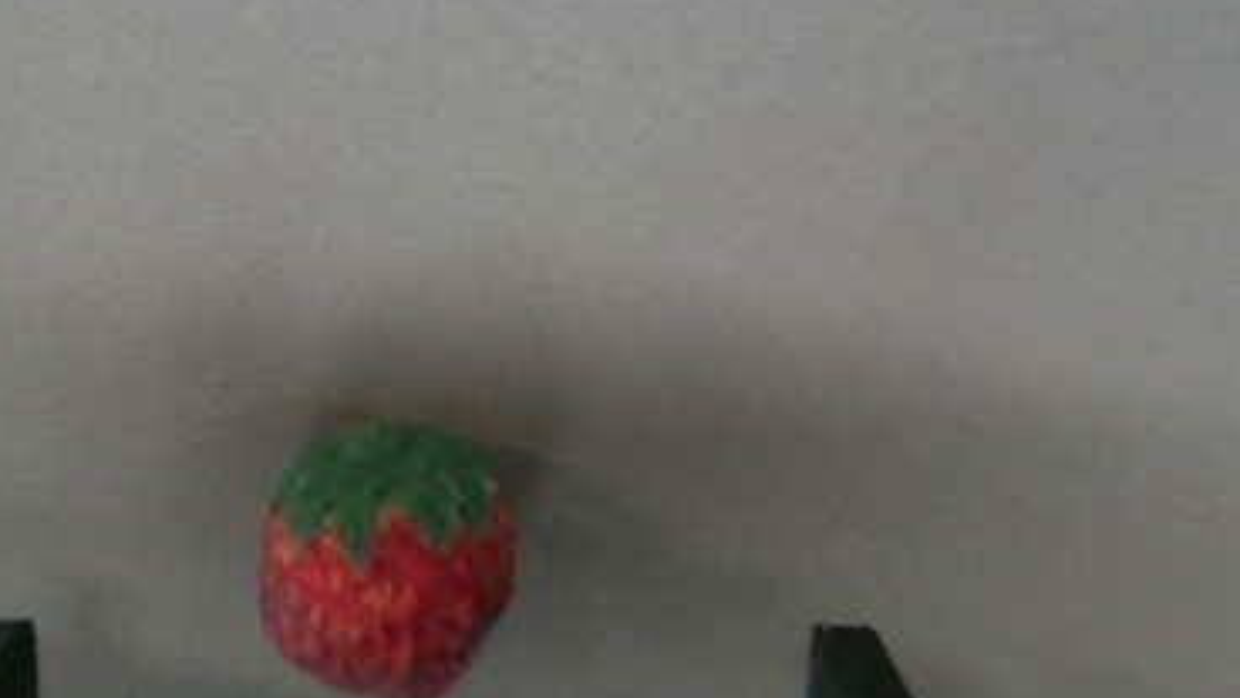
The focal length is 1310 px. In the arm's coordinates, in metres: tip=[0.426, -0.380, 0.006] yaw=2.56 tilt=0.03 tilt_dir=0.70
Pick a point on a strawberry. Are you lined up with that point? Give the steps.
Strawberry: pixel (389, 524)
Where the gripper would land: (427, 653)
Error right in the image: about -0.002 m
Error up in the image: about 0.021 m
Image right, in the arm's axes = (cos(yaw), sin(yaw)) = (cos(2.56), sin(2.56)) = (-0.836, 0.549)
Image up, in the arm's axes = (-sin(yaw), cos(yaw)) = (-0.549, -0.836)
Move = error right * image right + error up * image up = -0.002 * (-0.836, 0.549) + 0.021 * (-0.549, -0.836) = (-0.010, -0.019) m
Target = tip + move = (0.426, -0.380) + (-0.010, -0.019) = (0.416, -0.399) m
Length of the move = sqrt((-0.010)^2 + (-0.019)^2) = 0.021 m
Lined up (within 0.02 m)? 0.021 >= 0.02, so no
